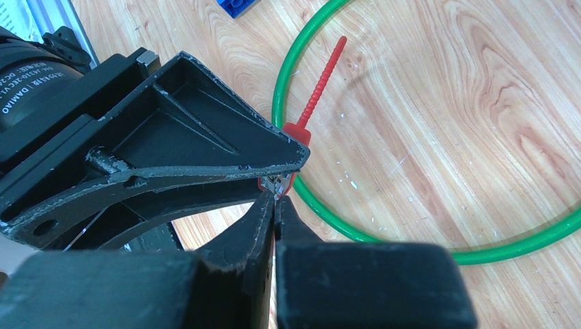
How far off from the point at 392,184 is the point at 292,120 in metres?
0.120

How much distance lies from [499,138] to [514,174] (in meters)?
0.033

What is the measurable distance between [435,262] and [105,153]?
123mm

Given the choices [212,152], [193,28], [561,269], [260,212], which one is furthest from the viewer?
[193,28]

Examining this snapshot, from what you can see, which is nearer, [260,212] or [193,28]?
[260,212]

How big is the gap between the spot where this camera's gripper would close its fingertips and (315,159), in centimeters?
16.0

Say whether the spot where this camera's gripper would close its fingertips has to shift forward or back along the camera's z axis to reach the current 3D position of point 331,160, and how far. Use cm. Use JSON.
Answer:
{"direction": "forward", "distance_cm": 15.0}

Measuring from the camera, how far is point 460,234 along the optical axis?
264mm

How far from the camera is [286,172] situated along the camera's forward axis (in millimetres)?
146

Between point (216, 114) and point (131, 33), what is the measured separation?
32.1cm

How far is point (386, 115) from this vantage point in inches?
11.21

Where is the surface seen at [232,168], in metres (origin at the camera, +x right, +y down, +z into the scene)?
(-0.025, 0.002, 0.135)

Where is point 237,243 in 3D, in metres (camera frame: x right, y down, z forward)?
(-0.014, 0.023, 0.084)

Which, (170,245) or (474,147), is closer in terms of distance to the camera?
(474,147)

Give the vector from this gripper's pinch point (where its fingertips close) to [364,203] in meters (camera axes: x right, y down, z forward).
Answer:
(0.081, 0.022, 0.140)

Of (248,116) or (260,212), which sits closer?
(260,212)

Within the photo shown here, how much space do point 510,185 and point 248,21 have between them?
308mm

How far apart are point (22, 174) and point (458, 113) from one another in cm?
30.2

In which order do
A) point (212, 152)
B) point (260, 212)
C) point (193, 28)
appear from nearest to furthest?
point (260, 212) → point (212, 152) → point (193, 28)

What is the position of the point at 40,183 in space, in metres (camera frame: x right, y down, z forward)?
(-0.087, 0.007, 0.102)

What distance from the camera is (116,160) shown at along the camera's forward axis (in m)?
0.116

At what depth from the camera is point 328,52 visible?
0.994 ft

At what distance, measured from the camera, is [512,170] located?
0.253 m

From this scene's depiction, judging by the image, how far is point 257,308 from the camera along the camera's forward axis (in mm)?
73

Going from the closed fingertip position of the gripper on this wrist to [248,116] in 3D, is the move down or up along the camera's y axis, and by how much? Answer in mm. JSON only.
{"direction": "up", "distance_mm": 42}

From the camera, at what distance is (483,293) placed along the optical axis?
0.257m

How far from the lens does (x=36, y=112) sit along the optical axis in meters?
0.115
